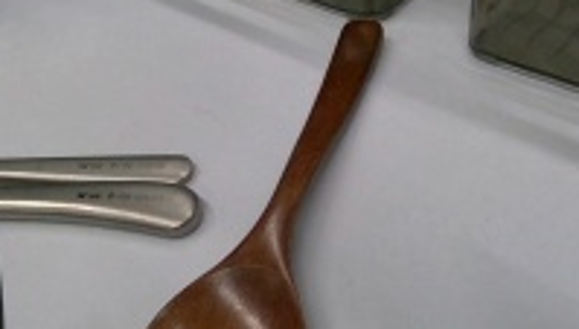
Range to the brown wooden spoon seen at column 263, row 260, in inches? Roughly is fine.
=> Roughly 6in.
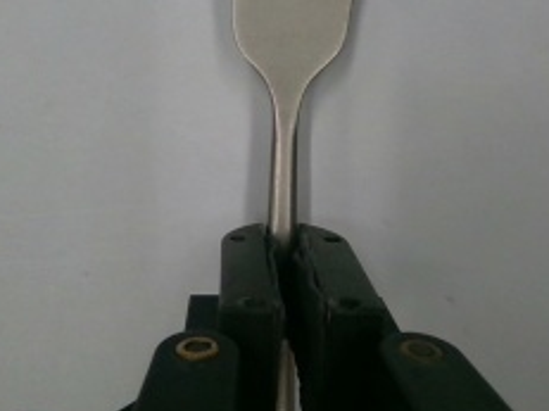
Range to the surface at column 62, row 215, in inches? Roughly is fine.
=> Roughly 4in.
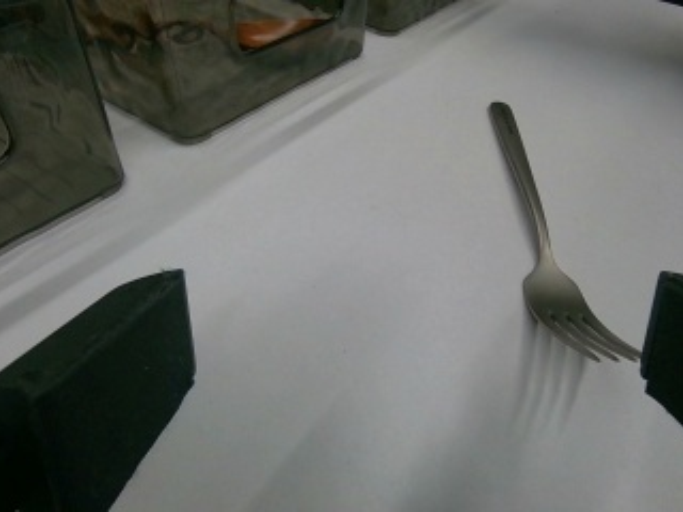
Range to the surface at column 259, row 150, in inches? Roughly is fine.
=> Roughly 9in.
